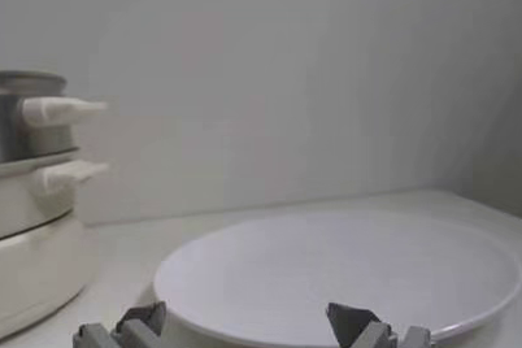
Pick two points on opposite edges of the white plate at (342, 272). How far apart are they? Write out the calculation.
Physical span ≈ 28.9 cm
Edges: (155, 291), (520, 267)
Apparent span = √((520 - 155)² + (291 - 267)²) = 366 px
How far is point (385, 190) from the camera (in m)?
0.740
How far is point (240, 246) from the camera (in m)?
0.498
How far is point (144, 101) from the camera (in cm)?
69.5
